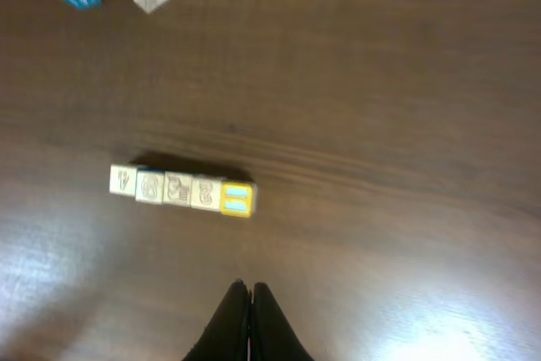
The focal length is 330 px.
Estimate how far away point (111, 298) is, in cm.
38.7
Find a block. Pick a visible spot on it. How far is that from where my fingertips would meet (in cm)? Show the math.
Where the fingertips would meet: at (246, 299), depth ≈ 9.5 cm
Block: at (177, 186), depth ≈ 32.6 cm
Ahead = object depth - fingertip depth = 32.6 - 9.5 = 23.1 cm
Right of the fingertips ≈ -7.0 cm
Down from the fingertips ≈ -2.8 cm
Straight-line distance = sqrt(ahead^2 + right^2 + down^2) = sqrt(23.1^2 + (-7.0)^2 + (-2.8)^2) = 24.3 cm
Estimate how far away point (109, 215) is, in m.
0.378
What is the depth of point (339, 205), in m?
0.328
